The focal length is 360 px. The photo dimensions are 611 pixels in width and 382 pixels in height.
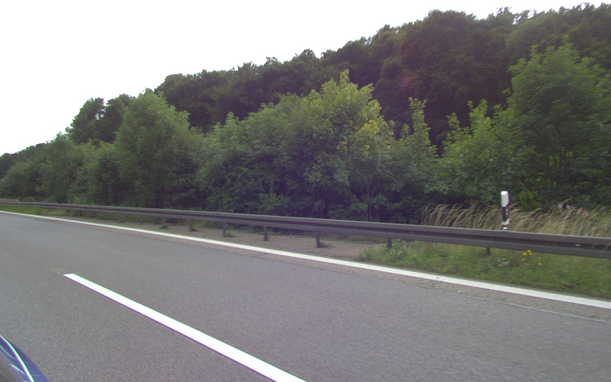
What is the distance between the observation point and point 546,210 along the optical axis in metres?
12.6

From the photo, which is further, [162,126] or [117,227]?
[162,126]

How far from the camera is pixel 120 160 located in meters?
20.6

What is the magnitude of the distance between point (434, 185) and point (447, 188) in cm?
54

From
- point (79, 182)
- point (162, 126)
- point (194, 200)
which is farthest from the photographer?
point (79, 182)

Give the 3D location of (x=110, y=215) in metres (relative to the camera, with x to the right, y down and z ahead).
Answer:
(-10.77, 1.28, 19.54)

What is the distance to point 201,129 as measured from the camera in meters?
18.6

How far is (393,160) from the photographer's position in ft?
45.7

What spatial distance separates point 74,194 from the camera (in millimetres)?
24199

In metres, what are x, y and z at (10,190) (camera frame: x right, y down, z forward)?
(-28.51, -0.02, 34.11)

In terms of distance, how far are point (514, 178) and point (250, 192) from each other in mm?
9847

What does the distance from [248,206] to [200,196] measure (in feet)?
10.5

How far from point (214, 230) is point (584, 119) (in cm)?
1391

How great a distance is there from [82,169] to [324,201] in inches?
740

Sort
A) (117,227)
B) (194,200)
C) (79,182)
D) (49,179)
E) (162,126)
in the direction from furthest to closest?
(49,179) → (79,182) → (194,200) → (162,126) → (117,227)

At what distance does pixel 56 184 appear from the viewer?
26.9 meters

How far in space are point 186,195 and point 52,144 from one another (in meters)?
23.8

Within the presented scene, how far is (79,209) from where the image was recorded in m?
19.9

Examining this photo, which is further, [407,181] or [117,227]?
[117,227]

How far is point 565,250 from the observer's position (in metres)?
5.48

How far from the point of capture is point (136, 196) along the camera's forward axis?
20118 mm

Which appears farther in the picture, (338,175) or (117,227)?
(117,227)

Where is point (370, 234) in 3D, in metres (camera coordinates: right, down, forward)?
(1.40, 0.89, 7.64)
